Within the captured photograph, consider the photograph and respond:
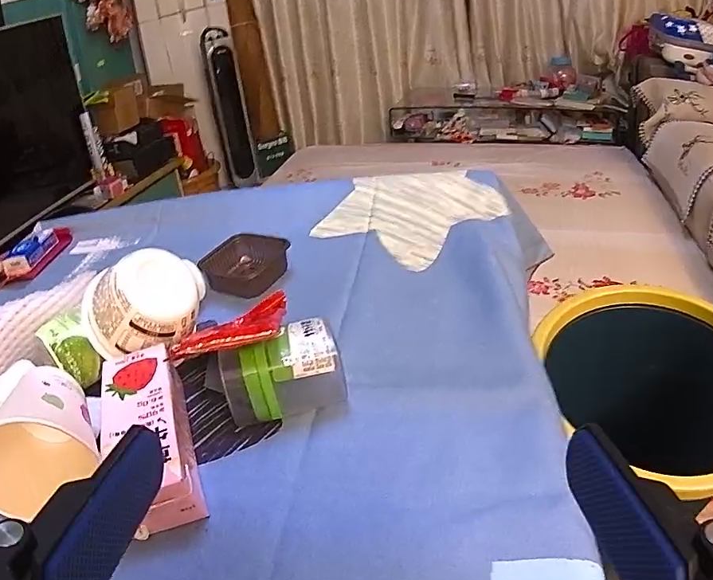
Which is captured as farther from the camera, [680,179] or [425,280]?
[680,179]

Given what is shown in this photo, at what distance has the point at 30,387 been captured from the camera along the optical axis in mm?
233

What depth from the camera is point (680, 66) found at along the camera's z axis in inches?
65.61

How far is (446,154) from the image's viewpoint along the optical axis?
2297mm

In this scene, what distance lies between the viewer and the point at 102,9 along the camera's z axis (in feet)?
6.440

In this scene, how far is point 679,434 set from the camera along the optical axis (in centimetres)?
42.1

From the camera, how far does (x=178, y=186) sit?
2270mm

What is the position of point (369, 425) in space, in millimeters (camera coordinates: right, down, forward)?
(7, 80, 283)

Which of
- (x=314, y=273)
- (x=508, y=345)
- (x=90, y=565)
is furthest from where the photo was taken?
(x=314, y=273)

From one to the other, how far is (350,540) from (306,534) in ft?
0.076

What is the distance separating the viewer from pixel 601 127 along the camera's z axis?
218.8 cm

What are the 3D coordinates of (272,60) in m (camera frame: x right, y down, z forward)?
(-0.520, -1.417, 2.774)

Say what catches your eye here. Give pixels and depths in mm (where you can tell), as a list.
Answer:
- yellow-rimmed bin (663, 386): 433 mm
- green-lidded jar (287, 370): 275 mm
- black tray (244, 262): 444 mm
- pink strawberry milk carton (148, 418)

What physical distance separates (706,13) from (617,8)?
1.731 ft

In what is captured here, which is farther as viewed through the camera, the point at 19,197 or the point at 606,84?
the point at 606,84

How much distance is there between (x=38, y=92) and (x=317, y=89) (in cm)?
165.0

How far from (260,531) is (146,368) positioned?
128 mm

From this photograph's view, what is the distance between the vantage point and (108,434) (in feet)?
0.806
